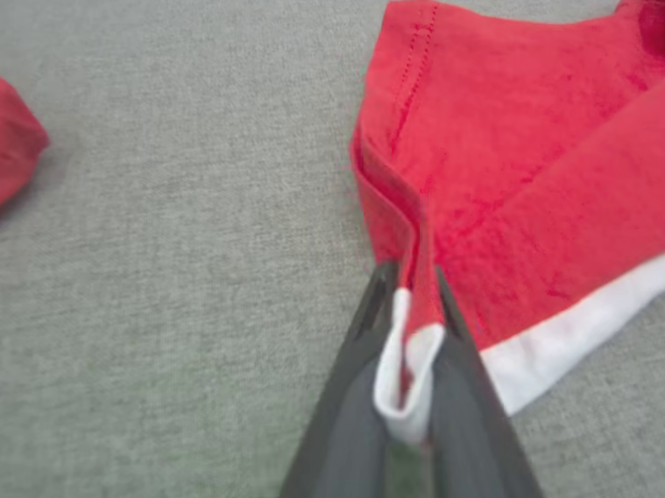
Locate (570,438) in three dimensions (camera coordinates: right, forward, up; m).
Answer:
(0.051, 0.085, -0.041)

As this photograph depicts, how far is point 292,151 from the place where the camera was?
0.139m

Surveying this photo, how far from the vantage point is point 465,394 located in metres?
0.065

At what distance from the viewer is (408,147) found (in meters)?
0.128

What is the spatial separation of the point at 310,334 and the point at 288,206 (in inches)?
1.56

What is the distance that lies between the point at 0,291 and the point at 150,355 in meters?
0.045

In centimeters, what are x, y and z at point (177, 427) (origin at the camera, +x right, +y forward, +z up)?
(-3.2, 9.7, -3.7)

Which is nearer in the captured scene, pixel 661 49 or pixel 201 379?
pixel 201 379

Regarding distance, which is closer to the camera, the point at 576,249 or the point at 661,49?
the point at 576,249

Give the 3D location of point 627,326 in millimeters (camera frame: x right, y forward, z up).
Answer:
(73, 96, -20)

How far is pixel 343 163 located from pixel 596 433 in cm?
9.9

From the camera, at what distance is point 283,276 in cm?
11.3

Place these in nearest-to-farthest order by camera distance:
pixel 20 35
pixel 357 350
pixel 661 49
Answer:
pixel 357 350 < pixel 661 49 < pixel 20 35

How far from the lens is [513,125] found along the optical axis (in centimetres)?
12.8

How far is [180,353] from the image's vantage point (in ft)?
0.347

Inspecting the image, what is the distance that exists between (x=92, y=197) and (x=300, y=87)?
0.074 meters

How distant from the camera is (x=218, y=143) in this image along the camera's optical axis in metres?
0.144

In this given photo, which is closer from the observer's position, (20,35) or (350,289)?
(350,289)

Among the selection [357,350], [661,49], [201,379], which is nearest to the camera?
[357,350]

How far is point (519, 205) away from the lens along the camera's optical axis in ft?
0.340

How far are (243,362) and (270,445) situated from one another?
1.9 centimetres

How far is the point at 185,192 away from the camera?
133 millimetres

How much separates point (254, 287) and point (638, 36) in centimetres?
16.4
